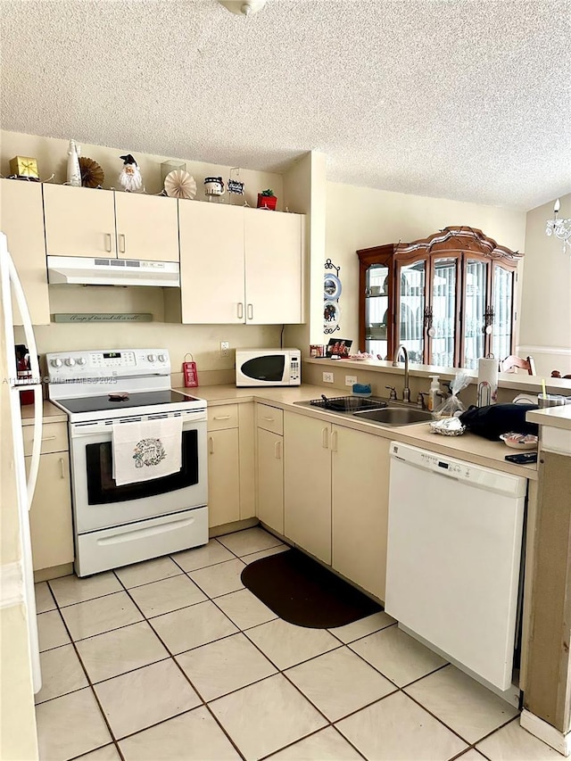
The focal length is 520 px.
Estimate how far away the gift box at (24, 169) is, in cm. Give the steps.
Edges: (9, 168), (38, 168)
Physical size ≈ 15.5 cm
Apparent size = 38 − 9 = 29 px
Distance = focal length × physical size / apparent size = 520 × 15.5 / 29 = 277.9 cm
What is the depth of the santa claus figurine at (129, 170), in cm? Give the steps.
Edges: (129, 154), (130, 192)
Physical size ≈ 23.4 cm
Apparent size = √((130 − 129)² + (192 − 154)²) = 38 px
Distance = focal length × physical size / apparent size = 520 × 23.4 / 38 = 320.2 cm
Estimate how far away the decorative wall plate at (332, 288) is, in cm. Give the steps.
Edges: (331, 272), (331, 301)
Physical size ≈ 24.7 cm
Apparent size = 301 − 272 = 29 px
Distance = focal length × physical size / apparent size = 520 × 24.7 / 29 = 442.9 cm
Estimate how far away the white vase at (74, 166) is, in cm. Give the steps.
Edges: (73, 140), (73, 186)
Physical size ≈ 26.4 cm
Apparent size = 186 − 140 = 46 px
Distance = focal length × physical size / apparent size = 520 × 26.4 / 46 = 298.4 cm
